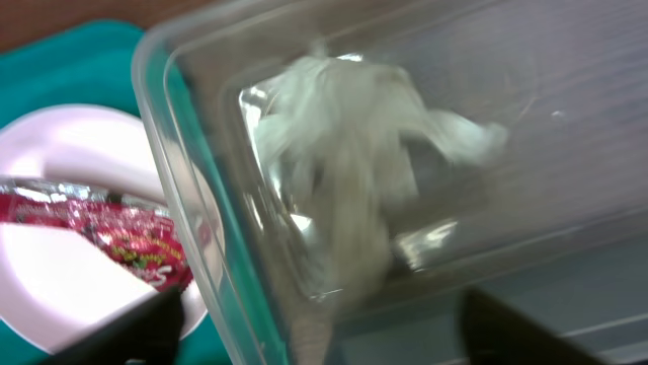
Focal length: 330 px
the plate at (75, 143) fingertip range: 0.223 metres
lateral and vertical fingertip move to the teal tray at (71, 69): Left by 0.179 metres, up by 0.047 metres
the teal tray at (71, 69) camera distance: 0.231 metres
